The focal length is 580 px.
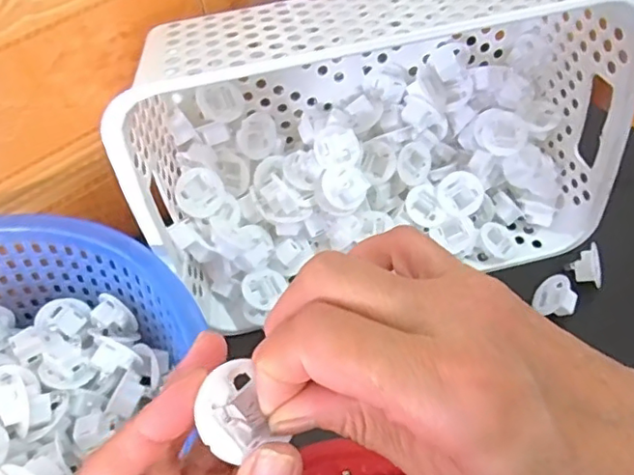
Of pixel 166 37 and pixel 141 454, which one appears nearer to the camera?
pixel 141 454

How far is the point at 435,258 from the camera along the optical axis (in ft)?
0.66

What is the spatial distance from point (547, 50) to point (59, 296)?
1.280 ft

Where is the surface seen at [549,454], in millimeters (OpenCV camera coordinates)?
(62, 58, 152)

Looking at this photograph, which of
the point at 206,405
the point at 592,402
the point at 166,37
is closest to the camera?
the point at 592,402

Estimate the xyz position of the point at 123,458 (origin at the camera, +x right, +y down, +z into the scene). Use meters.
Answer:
(-0.059, 0.068, 0.183)

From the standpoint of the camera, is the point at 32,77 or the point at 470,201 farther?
the point at 470,201

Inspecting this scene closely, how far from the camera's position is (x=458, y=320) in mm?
157

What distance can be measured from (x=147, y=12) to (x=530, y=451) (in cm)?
36.0

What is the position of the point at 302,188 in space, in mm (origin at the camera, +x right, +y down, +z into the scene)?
(-9, -35, 419)

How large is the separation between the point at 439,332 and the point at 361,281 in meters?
0.03

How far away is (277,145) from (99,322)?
0.17 meters

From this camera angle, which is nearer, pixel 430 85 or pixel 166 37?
pixel 166 37

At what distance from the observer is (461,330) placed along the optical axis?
15.5 centimetres

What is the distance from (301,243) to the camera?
42.5 cm

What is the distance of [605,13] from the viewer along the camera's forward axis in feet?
1.13

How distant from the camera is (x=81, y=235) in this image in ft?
1.21

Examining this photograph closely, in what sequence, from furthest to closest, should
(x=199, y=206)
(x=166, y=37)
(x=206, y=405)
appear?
(x=199, y=206) → (x=166, y=37) → (x=206, y=405)

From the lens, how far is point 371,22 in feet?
1.08

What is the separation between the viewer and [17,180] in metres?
0.41

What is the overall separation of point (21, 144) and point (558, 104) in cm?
37.9

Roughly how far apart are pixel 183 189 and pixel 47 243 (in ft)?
0.30

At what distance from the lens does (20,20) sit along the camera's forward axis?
1.143 feet
